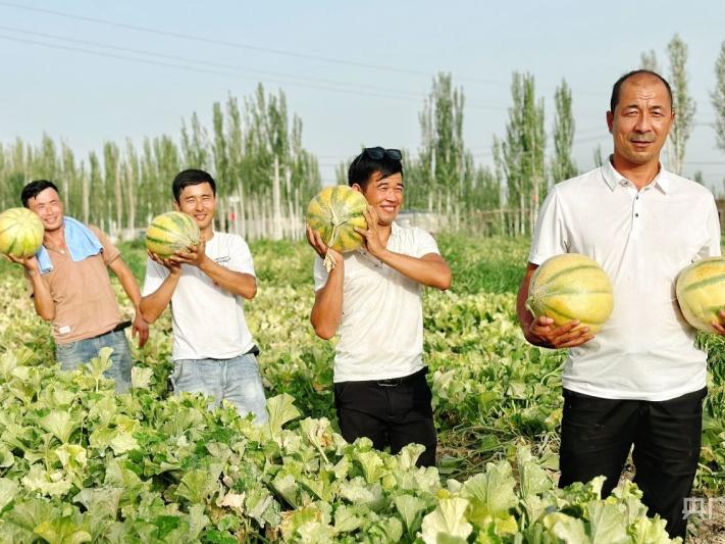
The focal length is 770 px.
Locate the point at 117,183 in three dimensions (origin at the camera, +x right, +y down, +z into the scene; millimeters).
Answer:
(-14405, -5224, 45578)

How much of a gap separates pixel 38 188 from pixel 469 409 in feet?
11.0

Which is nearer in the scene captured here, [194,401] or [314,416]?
[194,401]

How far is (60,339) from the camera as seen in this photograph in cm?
516

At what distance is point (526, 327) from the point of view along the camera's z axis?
2789 mm

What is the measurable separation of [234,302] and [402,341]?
1.22m

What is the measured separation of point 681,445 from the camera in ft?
9.19

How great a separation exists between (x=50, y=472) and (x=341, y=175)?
4900 cm

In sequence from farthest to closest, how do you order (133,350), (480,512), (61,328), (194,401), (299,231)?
(299,231) → (133,350) → (61,328) → (194,401) → (480,512)

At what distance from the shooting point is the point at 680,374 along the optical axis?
107 inches

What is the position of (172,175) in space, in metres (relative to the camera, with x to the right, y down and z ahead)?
(-11.02, -5.63, 44.92)

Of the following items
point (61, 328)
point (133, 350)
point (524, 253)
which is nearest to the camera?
point (61, 328)

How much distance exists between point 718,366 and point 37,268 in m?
4.26

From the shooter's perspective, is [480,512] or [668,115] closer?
[480,512]

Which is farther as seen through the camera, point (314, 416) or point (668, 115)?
point (314, 416)

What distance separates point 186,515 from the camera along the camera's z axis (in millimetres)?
1978

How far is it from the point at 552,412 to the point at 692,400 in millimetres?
2110

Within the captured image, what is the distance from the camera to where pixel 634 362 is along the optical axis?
8.83 feet

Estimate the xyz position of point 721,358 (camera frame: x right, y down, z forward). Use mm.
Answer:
(2000, 483, 4254)

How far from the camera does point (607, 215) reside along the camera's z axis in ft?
8.99

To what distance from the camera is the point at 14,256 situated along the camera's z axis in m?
5.11

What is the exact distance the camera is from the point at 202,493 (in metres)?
2.14

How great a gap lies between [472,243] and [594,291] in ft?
57.3
